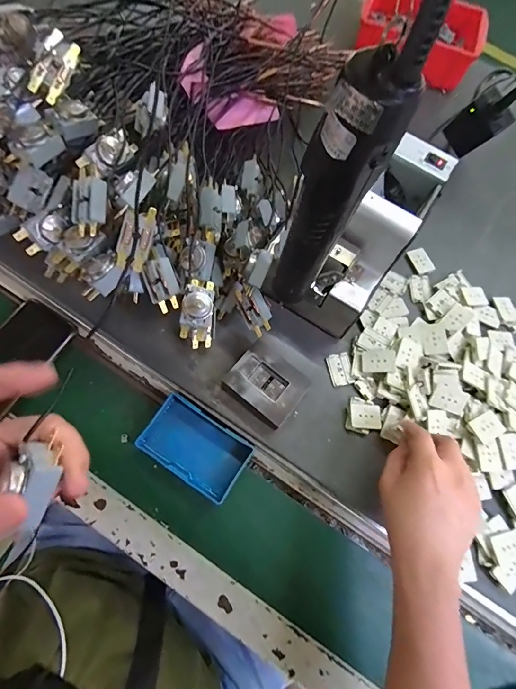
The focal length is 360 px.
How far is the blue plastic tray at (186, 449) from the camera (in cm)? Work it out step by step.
Endpoints: (151, 419), (237, 479)
Physical size ≈ 11.8 cm
Size in the image = √((237 − 151)² + (479 − 419)²) = 105 px
Distance from the camera = focal length × physical size / size in the image = 360 × 11.8 / 105 = 40.5 cm
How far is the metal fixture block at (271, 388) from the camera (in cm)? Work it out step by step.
Endpoints: (240, 357), (297, 406)
Physical size ≈ 8.5 cm
Size in the image = √((297 − 240)² + (406 − 357)²) = 75 px
Distance from the camera = focal length × physical size / size in the image = 360 × 8.5 / 75 = 40.8 cm
